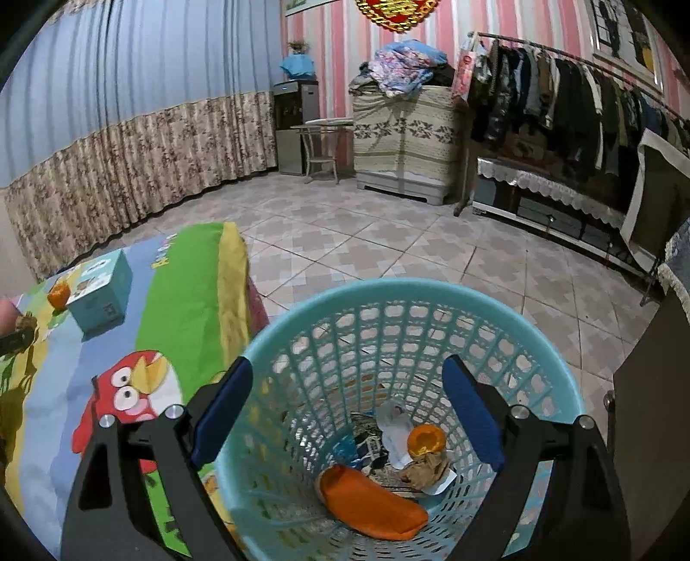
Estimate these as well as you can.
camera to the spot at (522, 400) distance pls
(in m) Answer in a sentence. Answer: Looking through the camera, the spot at (522, 400) is about 0.184 m away.
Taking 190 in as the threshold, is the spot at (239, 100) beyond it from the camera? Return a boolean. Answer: false
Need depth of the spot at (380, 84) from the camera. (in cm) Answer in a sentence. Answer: The depth of the spot at (380, 84) is 140.2 cm.
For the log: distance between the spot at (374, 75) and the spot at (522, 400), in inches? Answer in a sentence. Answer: A straight line from the spot at (374, 75) to the spot at (522, 400) would be 76.5 in long.
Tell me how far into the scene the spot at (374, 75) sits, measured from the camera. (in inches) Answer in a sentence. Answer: The spot at (374, 75) is at a depth of 55.0 in.
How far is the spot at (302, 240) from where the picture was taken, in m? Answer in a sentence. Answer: The z-distance from the camera to the spot at (302, 240) is 1.366 m.
